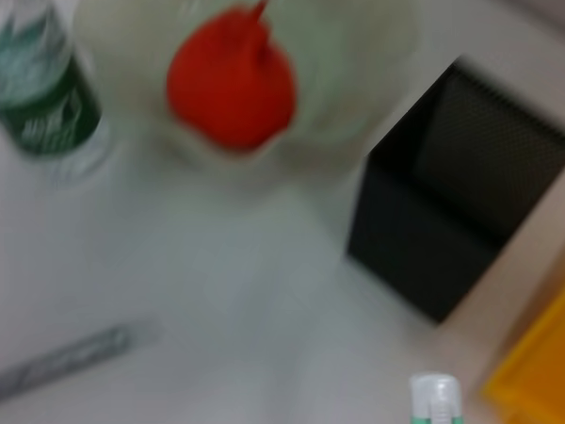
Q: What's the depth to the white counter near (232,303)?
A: 35.3 centimetres
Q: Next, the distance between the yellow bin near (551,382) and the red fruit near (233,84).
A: 25.4 centimetres
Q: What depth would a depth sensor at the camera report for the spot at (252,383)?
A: 33.0 centimetres
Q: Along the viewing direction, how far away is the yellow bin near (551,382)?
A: 32.3 centimetres
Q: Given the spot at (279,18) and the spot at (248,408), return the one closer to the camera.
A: the spot at (248,408)
